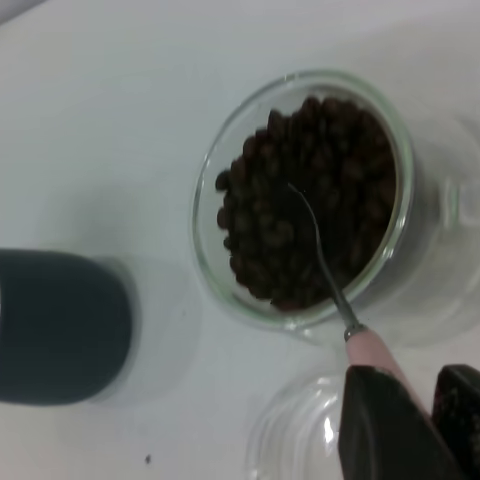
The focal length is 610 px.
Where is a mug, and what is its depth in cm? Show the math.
Position in the image: (32, 325)
Endpoints: (27, 403), (37, 251)
Size in pixels = sqrt((37 - 27)**2 + (403 - 251)**2) = 152 px
Physical size ~ 8.4 cm
Distance from the camera = focal length * physical size / size in pixels = 610 * 8.4 / 152 = 33.7 cm
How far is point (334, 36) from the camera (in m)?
0.29
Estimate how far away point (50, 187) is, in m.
0.45
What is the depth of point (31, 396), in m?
0.34
